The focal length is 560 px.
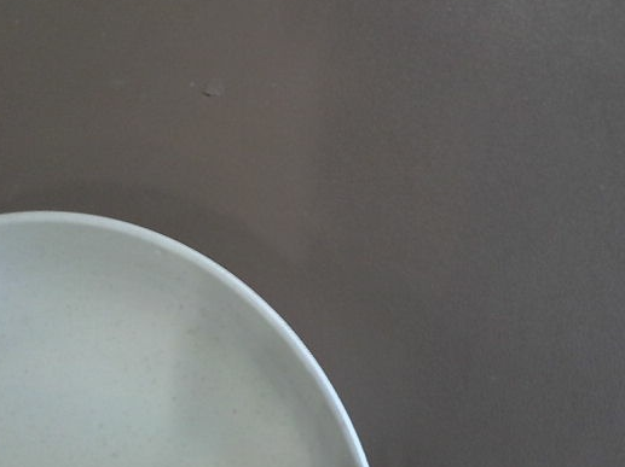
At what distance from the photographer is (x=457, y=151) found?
0.173 metres

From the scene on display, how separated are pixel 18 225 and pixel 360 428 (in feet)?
0.389

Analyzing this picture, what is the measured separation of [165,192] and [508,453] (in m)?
0.133

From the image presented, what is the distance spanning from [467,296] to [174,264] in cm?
8.9

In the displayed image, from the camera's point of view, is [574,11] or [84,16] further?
[84,16]

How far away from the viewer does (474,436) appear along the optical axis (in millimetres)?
166

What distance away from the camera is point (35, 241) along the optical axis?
6.73 inches

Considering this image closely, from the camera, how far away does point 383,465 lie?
0.553 ft

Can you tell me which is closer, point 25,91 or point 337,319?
point 337,319

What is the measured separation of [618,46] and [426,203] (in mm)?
76

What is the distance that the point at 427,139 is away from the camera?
0.573ft

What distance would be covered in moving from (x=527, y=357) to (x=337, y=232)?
67 millimetres

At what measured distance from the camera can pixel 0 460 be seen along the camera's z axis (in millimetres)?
181

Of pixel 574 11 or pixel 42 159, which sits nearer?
pixel 574 11

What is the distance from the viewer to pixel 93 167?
0.624ft

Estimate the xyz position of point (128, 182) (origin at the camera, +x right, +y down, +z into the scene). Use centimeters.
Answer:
(-6.2, -1.7, 18.8)

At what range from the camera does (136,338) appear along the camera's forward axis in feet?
0.581

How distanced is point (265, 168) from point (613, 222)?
107 millimetres

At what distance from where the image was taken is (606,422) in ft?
0.528

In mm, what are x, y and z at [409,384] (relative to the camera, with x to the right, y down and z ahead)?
(29, 45, 169)

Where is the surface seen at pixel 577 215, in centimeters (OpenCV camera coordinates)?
(7.9, -0.5, 16.6)
